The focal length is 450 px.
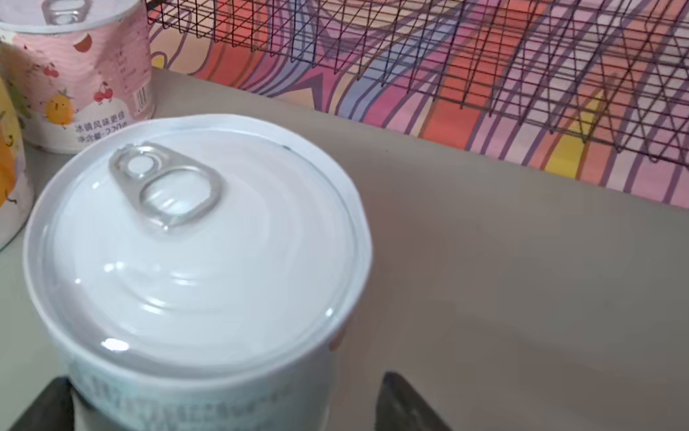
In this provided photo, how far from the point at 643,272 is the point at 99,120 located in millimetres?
226

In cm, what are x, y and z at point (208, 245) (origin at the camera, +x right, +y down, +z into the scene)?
(-2.6, 0.6, 8.3)

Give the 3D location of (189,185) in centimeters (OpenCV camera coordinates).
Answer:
(-3.3, -0.6, 9.1)

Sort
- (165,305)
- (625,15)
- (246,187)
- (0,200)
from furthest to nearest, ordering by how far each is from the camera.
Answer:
(625,15)
(0,200)
(246,187)
(165,305)

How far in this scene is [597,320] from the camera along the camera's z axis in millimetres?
183

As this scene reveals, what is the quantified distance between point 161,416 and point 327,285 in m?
0.034

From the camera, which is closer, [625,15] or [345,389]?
[345,389]

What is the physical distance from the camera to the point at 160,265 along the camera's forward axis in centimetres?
7.9

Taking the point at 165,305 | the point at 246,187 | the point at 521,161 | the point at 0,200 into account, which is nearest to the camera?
the point at 165,305

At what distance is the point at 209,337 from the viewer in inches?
2.87

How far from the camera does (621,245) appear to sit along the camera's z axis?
0.695 feet

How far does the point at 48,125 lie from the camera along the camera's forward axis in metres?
0.179

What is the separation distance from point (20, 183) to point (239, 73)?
0.358 m

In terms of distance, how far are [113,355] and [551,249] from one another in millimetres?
176

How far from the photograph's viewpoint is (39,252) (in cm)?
7.5

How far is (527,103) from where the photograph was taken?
16.90 inches

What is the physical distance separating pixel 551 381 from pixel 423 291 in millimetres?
40

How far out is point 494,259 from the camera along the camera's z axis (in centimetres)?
19.3

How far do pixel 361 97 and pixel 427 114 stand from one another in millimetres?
64

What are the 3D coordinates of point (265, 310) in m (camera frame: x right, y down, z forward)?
(-0.014, 0.015, 0.078)

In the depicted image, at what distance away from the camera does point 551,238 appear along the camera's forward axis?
8.17 inches

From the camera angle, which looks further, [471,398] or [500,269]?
[500,269]
